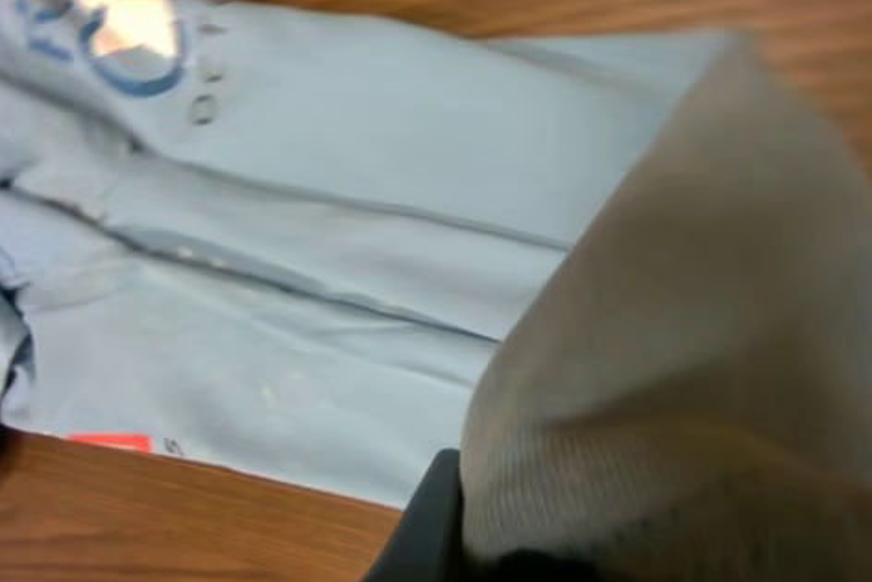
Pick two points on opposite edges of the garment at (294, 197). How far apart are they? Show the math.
Actual size ≈ 22.0 cm
Edge pixels: (264, 476), (315, 13)
Size in pixels = √((315 − 264)² + (476 − 13)²) = 466 px
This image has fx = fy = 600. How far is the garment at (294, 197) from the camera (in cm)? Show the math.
Depth = focal length × actual size / size in pixels = 600 × 22.0 / 466 = 28.3 cm
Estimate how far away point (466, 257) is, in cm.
25.0
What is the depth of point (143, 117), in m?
0.297
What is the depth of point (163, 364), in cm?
30.8
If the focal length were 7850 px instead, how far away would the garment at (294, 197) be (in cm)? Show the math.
Depth = focal length × actual size / size in pixels = 7850 × 22.0 / 466 = 370.6 cm
